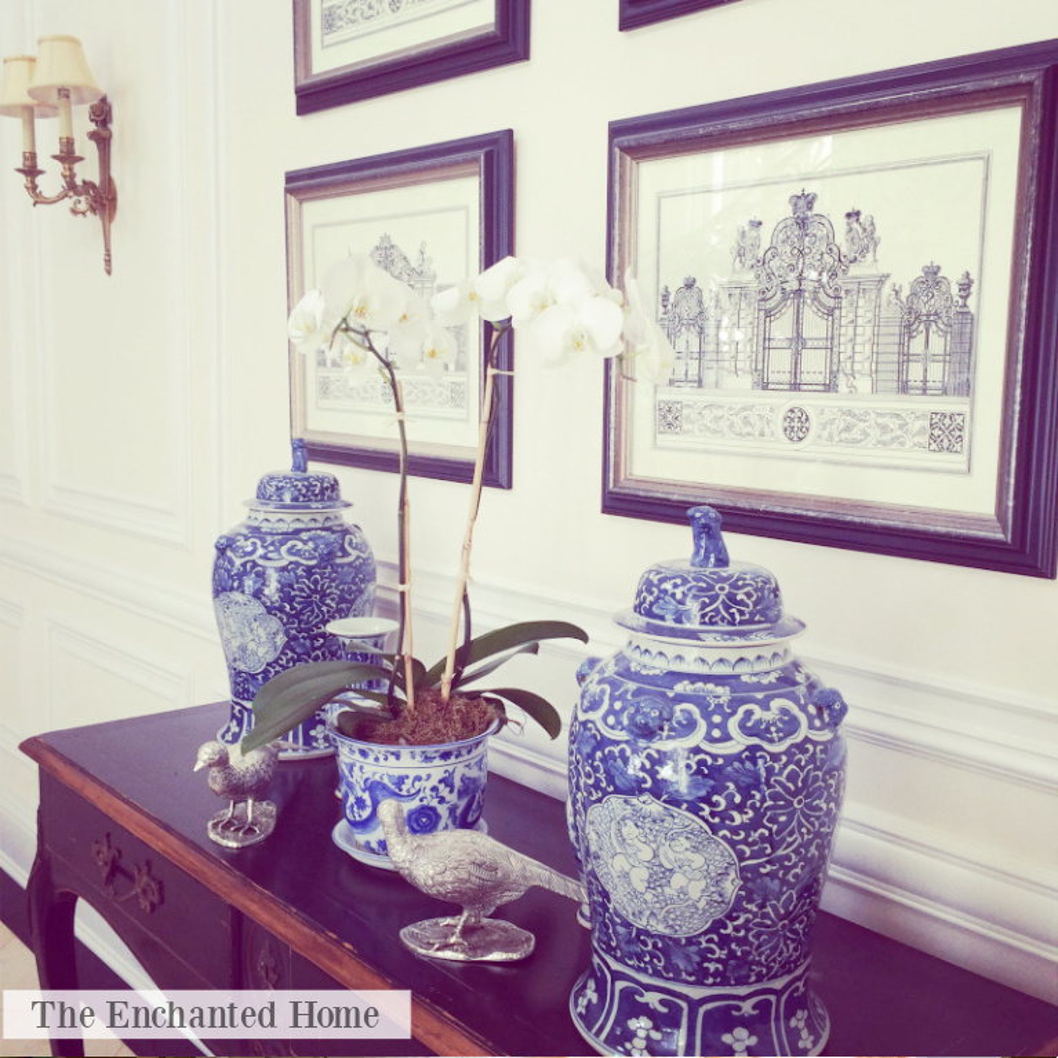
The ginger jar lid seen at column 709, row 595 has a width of 16 centimeters.
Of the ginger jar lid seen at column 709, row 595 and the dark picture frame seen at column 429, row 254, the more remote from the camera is the dark picture frame.
